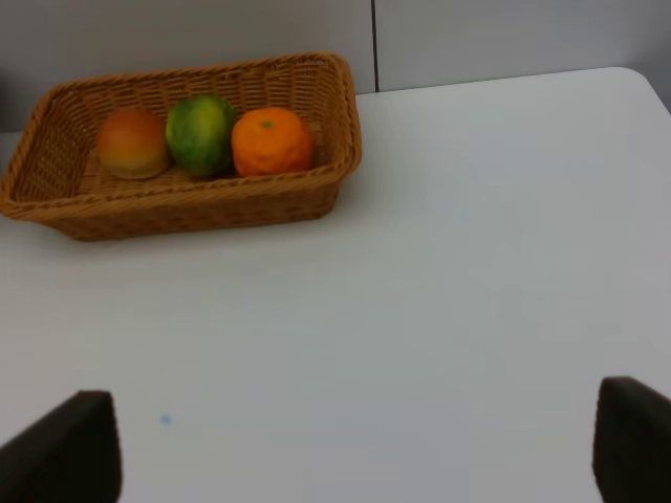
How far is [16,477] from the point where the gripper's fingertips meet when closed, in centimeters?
5.8

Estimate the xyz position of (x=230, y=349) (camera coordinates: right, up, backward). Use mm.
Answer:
(-76, -67, -462)

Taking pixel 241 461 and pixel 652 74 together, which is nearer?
pixel 241 461

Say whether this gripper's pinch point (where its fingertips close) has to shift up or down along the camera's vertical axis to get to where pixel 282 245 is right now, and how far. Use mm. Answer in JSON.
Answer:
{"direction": "up", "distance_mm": 40}

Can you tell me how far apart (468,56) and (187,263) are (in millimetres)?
356

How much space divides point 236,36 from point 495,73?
0.883ft

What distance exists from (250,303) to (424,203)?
0.17m

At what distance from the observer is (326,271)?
0.51 m

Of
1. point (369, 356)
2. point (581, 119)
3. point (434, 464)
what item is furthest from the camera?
point (581, 119)

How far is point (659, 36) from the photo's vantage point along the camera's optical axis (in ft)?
2.10

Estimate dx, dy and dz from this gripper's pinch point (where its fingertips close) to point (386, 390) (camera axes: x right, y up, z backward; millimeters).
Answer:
(31, -59, -307)

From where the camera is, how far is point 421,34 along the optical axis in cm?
62.9

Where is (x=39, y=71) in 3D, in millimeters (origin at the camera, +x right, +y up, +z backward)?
(-297, 187, -646)

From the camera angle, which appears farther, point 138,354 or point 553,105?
point 553,105

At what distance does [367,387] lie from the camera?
0.43 meters

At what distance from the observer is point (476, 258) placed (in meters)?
0.50

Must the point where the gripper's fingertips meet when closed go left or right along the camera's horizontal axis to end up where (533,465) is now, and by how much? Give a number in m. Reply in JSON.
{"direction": "right", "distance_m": 0.115}

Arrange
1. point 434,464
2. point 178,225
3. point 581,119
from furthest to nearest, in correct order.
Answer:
point 581,119, point 178,225, point 434,464

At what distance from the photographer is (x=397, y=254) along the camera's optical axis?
0.51 metres

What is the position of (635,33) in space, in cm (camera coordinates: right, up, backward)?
(30.2, 22.4, -63.7)

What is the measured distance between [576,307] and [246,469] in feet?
0.84

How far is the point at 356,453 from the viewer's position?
39.8 centimetres

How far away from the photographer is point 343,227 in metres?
0.54

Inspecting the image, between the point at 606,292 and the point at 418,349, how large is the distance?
0.477 feet

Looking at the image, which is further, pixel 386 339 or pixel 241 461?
pixel 386 339

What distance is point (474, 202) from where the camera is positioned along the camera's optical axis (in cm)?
54.4

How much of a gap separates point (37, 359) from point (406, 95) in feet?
1.41
